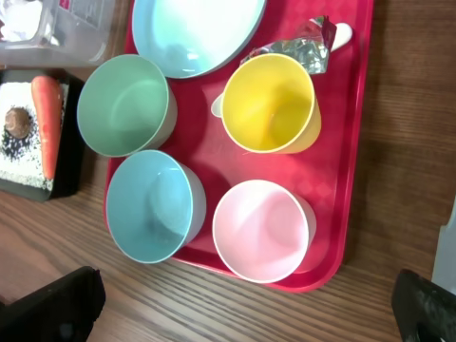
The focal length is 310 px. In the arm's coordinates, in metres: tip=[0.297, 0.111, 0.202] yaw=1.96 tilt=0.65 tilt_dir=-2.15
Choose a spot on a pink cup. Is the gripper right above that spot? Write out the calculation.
Pink cup: at (263, 224)
Where the gripper would land: (333, 228)
Error right in the image ≈ -0.065 m
Error up in the image ≈ 0.002 m
Image right, in the arm's axes = (cos(yaw), sin(yaw)) = (cos(1.96), sin(1.96)) = (-0.379, 0.925)
Image up, in the arm's axes = (-sin(yaw), cos(yaw)) = (-0.925, -0.379)
Move = error right × image right + error up × image up = -0.065 × (-0.379, 0.925) + 0.002 × (-0.925, -0.379) = (0.023, -0.061) m
New position = tip + move = (0.297, 0.111) + (0.023, -0.061) = (0.320, 0.050) m
Distance to move = √(0.023² + (-0.061)²) = 0.065 m
Lined up (within 0.02 m)? 0.065 ≥ 0.02, so no
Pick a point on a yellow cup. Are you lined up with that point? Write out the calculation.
Yellow cup: at (268, 108)
Where the gripper would land: (333, 228)
Error right in the image ≈ -0.055 m
Error up in the image ≈ 0.113 m
Image right, in the arm's axes = (cos(yaw), sin(yaw)) = (cos(1.96), sin(1.96)) = (-0.379, 0.925)
Image up, in the arm's axes = (-sin(yaw), cos(yaw)) = (-0.925, -0.379)
Move = error right × image right + error up × image up = -0.055 × (-0.379, 0.925) + 0.113 × (-0.925, -0.379) = (-0.084, -0.094) m
New position = tip + move = (0.297, 0.111) + (-0.084, -0.094) = (0.213, 0.017) m
Distance to move = √((-0.084)² + (-0.094)²) = 0.126 m
Lined up (within 0.02 m)? 0.126 ≥ 0.02, so no
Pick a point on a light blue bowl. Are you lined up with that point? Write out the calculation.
Light blue bowl: at (192, 34)
Where the gripper would land: (333, 228)
Error right in the image ≈ -0.161 m
Error up in the image ≈ 0.224 m
Image right, in the arm's axes = (cos(yaw), sin(yaw)) = (cos(1.96), sin(1.96)) = (-0.379, 0.925)
Image up, in the arm's axes = (-sin(yaw), cos(yaw)) = (-0.925, -0.379)
Move = error right × image right + error up × image up = -0.161 × (-0.379, 0.925) + 0.224 × (-0.925, -0.379) = (-0.146, -0.234) m
New position = tip + move = (0.297, 0.111) + (-0.146, -0.234) = (0.151, -0.123) m
Distance to move = √((-0.146)² + (-0.234)²) = 0.276 m
Lined up (within 0.02 m)? 0.276 ≥ 0.02, so no
